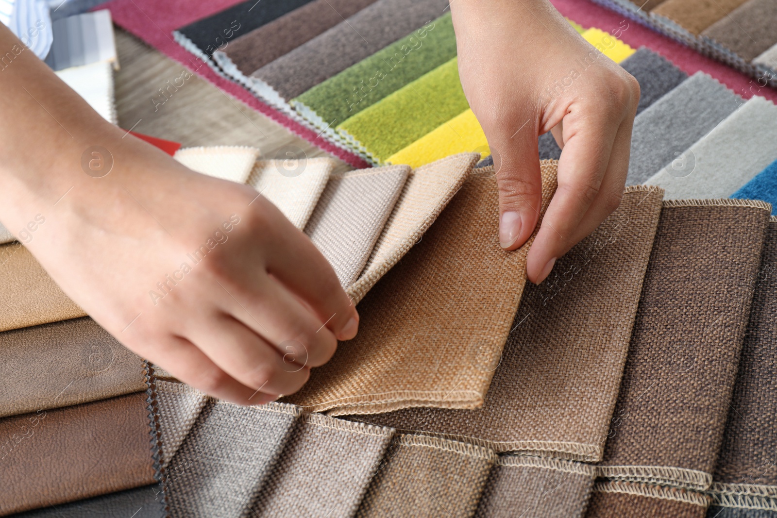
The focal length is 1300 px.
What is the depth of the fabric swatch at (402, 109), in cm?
57.6
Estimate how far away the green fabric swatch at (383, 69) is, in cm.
60.2
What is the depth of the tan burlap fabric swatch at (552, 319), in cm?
45.3
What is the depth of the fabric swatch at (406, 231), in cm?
48.9
